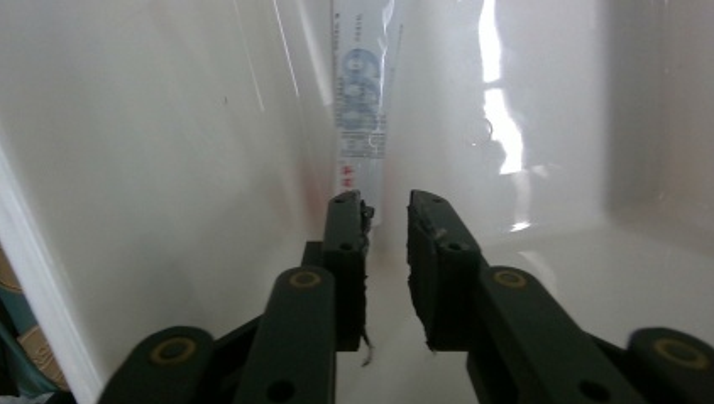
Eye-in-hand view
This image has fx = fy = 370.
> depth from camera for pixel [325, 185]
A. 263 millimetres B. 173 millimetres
B
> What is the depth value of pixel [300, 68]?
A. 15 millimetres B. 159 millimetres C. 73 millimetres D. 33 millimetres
B
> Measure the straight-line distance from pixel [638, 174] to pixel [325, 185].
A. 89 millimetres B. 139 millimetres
B
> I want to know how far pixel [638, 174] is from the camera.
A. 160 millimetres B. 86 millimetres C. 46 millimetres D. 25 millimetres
A
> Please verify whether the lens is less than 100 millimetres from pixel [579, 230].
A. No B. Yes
A
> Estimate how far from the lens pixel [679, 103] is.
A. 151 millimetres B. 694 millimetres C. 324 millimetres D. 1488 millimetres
A
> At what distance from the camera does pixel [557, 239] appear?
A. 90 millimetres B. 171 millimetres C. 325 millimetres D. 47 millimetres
B
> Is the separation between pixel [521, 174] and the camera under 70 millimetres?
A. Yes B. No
B
